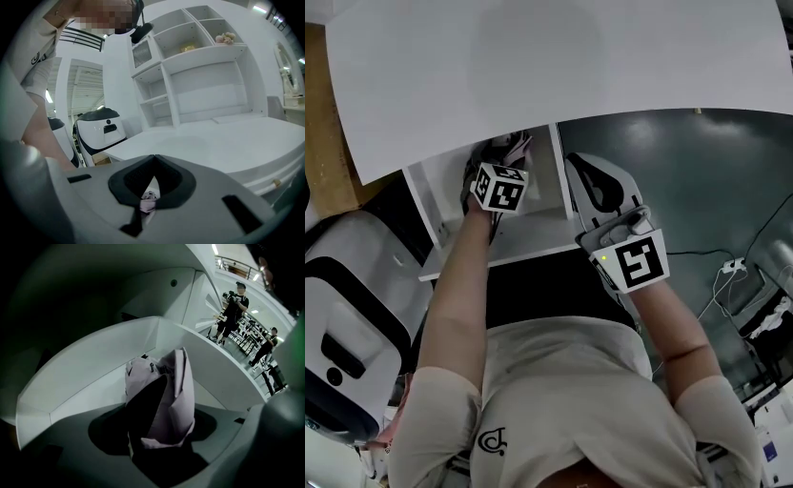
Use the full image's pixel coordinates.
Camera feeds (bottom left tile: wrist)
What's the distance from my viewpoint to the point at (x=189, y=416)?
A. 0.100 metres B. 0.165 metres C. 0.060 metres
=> C. 0.060 metres
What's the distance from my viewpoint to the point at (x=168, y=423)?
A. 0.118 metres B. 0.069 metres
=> B. 0.069 metres
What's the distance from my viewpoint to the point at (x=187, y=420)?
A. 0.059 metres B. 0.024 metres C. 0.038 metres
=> A. 0.059 metres
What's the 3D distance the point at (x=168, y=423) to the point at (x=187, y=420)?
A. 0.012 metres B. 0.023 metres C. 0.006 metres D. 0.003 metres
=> B. 0.023 metres
